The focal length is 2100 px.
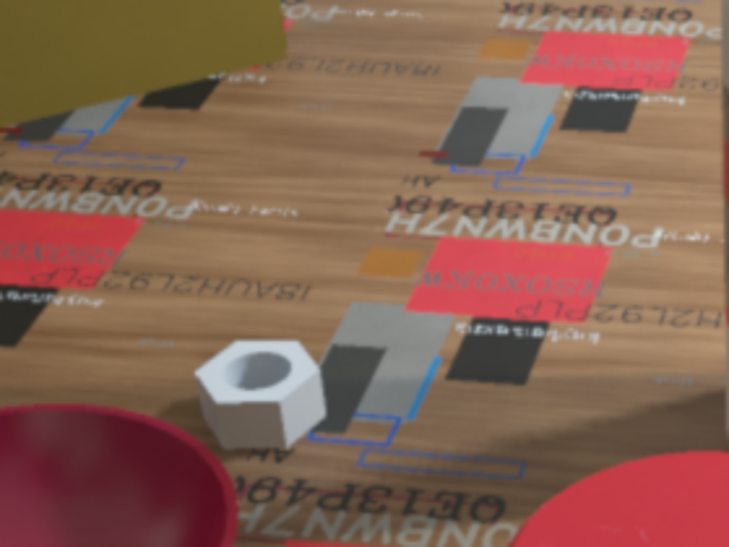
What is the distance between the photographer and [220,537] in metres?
0.55

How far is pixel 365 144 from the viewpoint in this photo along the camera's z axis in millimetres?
787

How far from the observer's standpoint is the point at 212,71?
84.8 cm

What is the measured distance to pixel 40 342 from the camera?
0.69 m

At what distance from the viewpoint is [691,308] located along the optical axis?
0.67 meters
